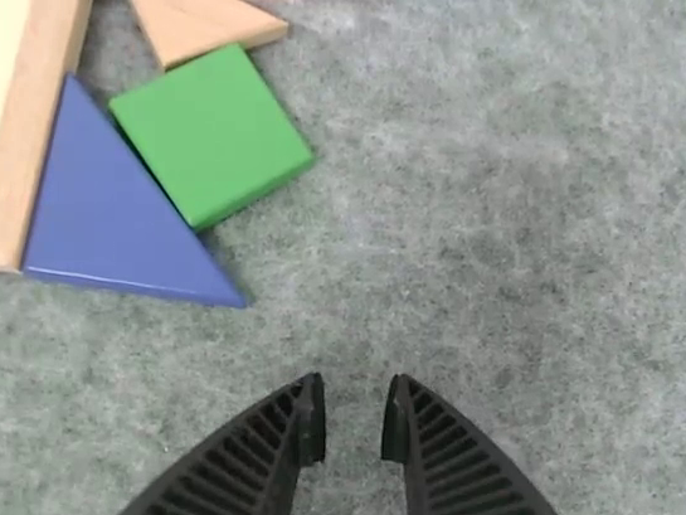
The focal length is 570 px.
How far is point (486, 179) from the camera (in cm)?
16.3
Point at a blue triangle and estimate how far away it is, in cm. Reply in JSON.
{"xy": [112, 213], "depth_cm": 12.8}
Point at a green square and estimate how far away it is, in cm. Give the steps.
Position in the image: (213, 134)
Endpoints: (173, 68), (254, 200)
Size in the image = sqrt((254 - 173)**2 + (200 - 68)**2) = 155 px
Physical size ~ 3.7 cm
Depth = focal length * physical size / size in the image = 570 * 3.7 / 155 = 13.6 cm
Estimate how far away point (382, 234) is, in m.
0.154
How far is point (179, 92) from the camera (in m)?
0.137
